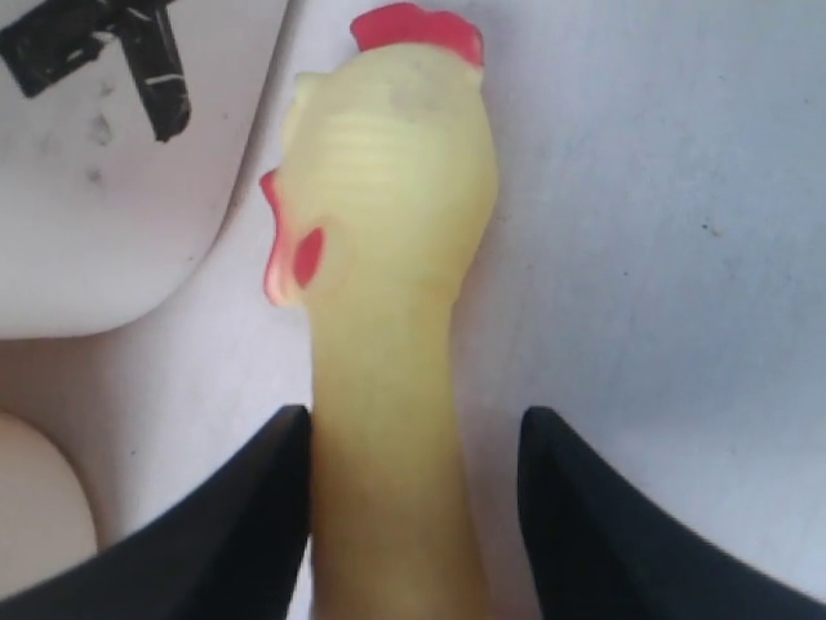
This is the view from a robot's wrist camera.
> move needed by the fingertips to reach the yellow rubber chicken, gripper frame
0.7 cm left, 4.7 cm up and 1.1 cm forward
